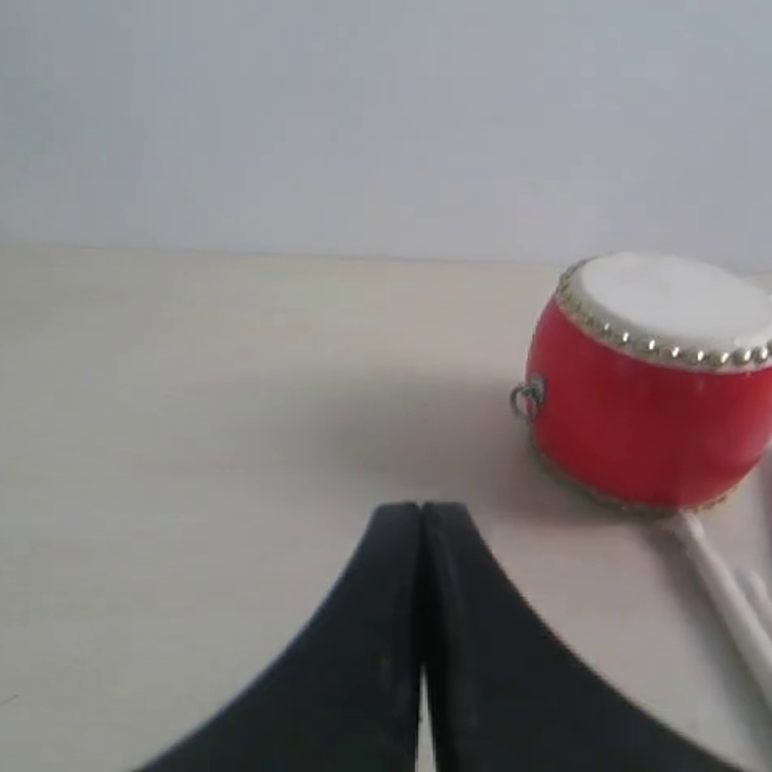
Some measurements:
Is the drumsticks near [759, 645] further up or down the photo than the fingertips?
Down
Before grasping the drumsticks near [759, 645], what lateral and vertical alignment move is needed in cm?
Right by 15.5 cm / down by 17.9 cm
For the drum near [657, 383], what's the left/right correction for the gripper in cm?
Right by 11.6 cm
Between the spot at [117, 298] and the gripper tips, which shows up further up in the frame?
The spot at [117, 298]
